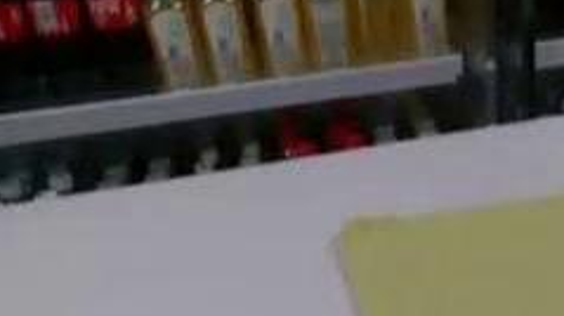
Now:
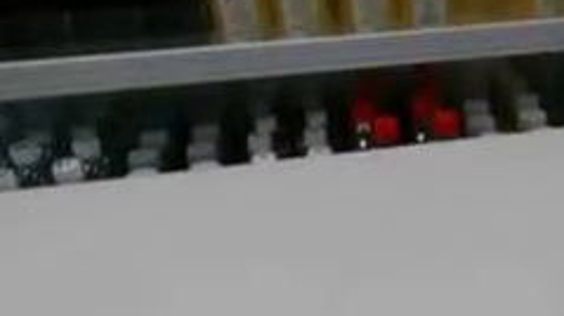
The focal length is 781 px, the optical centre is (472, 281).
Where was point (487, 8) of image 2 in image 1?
[381, 53]
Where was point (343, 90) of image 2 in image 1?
[272, 124]
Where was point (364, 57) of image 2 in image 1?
[285, 97]
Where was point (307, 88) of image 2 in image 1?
[242, 124]
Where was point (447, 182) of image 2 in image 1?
[312, 182]
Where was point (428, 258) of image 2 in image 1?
[293, 225]
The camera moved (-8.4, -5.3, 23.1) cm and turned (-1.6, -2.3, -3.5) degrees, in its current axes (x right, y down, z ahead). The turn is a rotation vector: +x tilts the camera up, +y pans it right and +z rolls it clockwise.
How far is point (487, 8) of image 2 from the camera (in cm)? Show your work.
In image 1: (381, 53)
Lens distortion: small
Without the rotation = (381, 53) rotated by (1.6, 2.3, 3.5) degrees = (427, 26)
Shift in x = 427 - 487 = -60 px
Pixels from centre = 427 - 472 = -45 px
Depth = (focal length * move right - pixels from centre * move ahead) / shift = (781 * (-8.4) - (-45) * 23.1) / (-60) = (-6560.4 - (-1039.5)) / (-60) = -5520.9 / (-60) = 92.0 cm
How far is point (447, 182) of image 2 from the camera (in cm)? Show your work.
In image 1: (312, 182)
Lens distortion: small
Without the rotation = (312, 182) rotated by (1.6, 2.3, 3.5) degrees = (351, 152)
Shift in x = 351 - 447 = -96 px
Pixels from centre = 351 - 472 = -121 px
Depth = (focal length * move right - pixels from centre * move ahead) / shift = (781 * (-8.4) - (-121) * 23.1) / (-96) = (-6560.4 - (-2795.1)) / (-96) = -3765.3 / (-96) = 39.2 cm
